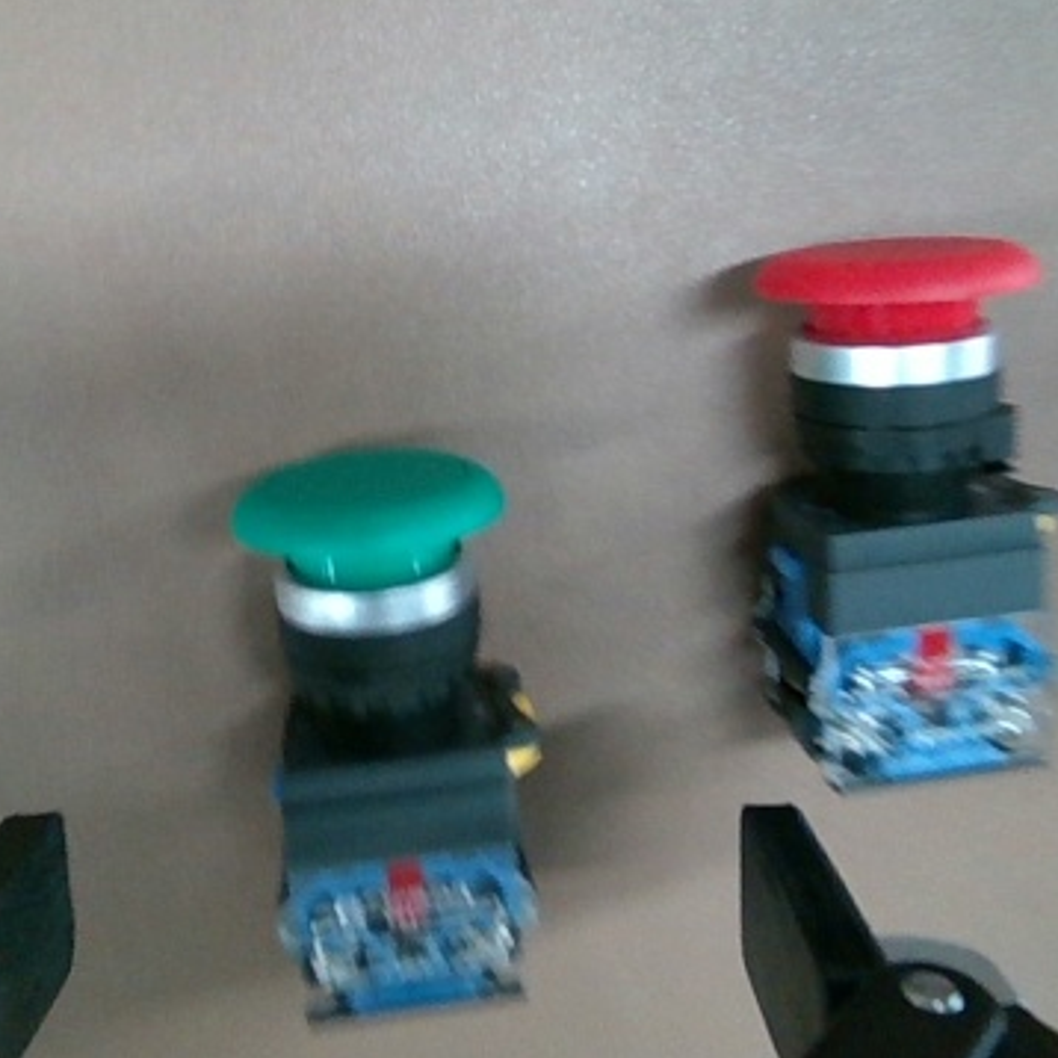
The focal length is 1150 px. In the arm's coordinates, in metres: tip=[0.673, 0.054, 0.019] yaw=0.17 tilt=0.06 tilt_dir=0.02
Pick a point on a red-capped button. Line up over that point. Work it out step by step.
Red-capped button: pixel (902, 497)
Going straight down, the gripper lands at: (404, 828)
Error right in the image ~ 0.071 m
Error up in the image ~ 0.047 m
Image right, in the arm's axes = (cos(yaw), sin(yaw)) = (cos(0.17), sin(0.17)) = (0.986, 0.169)
Image up, in the arm's axes = (-sin(yaw), cos(yaw)) = (-0.169, 0.986)
Move = error right * image right + error up * image up = 0.071 * (0.986, 0.169) + 0.047 * (-0.169, 0.986) = (0.062, 0.058) m
Target = tip + move = (0.673, 0.054) + (0.062, 0.058) = (0.735, 0.112) m
Length of the move = sqrt(0.062**2 + 0.058**2) = 0.085 m
Lined up already (within 0.02 m)? 0.085 >= 0.02, so no
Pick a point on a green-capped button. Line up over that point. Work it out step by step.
Green-capped button: pixel (370, 719)
Going straight down, the gripper lands at: (404, 828)
Error right in the image ~ -0.004 m
Error up in the image ~ 0.018 m
Image right, in the arm's axes = (cos(yaw), sin(yaw)) = (cos(0.17), sin(0.17)) = (0.986, 0.169)
Image up, in the arm's axes = (-sin(yaw), cos(yaw)) = (-0.169, 0.986)
Move = error right * image right + error up * image up = -0.004 * (0.986, 0.169) + 0.018 * (-0.169, 0.986) = (-0.007, 0.017) m
Target = tip + move = (0.673, 0.054) + (-0.007, 0.017) = (0.666, 0.071) m
Length of the move = sqrt((-0.007)**2 + 0.017**2) = 0.018 m
Lined up already (within 0.02 m)? 0.018 < 0.02, so yes
